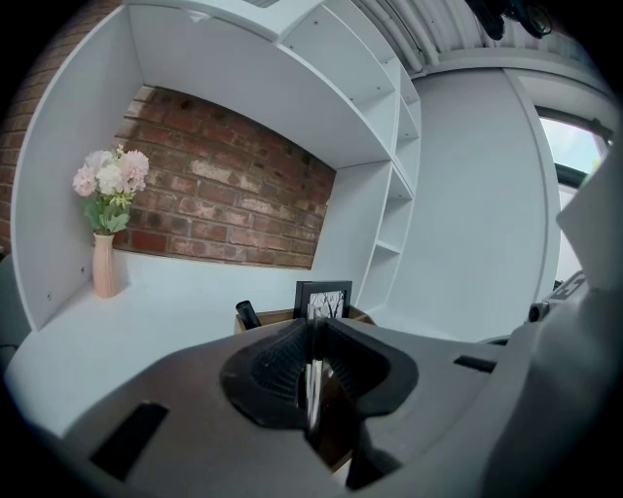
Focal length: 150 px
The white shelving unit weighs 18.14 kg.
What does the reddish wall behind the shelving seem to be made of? Brick
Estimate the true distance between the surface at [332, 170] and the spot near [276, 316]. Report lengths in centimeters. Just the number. 66.0
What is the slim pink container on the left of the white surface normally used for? It is a vase, normally used for holding and displaying flowers.
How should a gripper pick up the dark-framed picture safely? Grip it gently by the edges of its frame and keep the jaws off the picture's face.
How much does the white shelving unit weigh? The white shelving unit weighs 18.14 kg.
